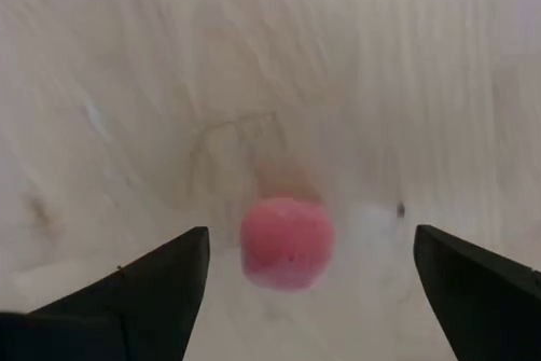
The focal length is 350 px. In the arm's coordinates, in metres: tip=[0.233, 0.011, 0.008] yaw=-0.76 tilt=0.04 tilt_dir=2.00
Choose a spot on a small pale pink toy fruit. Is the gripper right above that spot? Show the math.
Small pale pink toy fruit: pixel (287, 241)
Going straight down, the gripper lands at: (310, 232)
Offset right in the image ≈ -0.008 m
Offset up in the image ≈ -0.002 m
Image right, in the arm's axes = (cos(yaw), sin(yaw)) = (cos(-0.76), sin(-0.76)) = (0.725, -0.689)
Image up, in the arm's axes = (-sin(yaw), cos(yaw)) = (0.689, 0.725)
Move = offset right · image right + offset up · image up = -0.008 · (0.725, -0.689) + (-0.002) · (0.689, 0.725) = (-0.007, 0.004) m
Goal = tip + move = (0.233, 0.011) + (-0.007, 0.004) = (0.226, 0.015) m
Length of the move = √((-0.007)² + 0.004²) = 0.008 m
Lined up (within 0.02 m)? 0.008 < 0.02, so yes
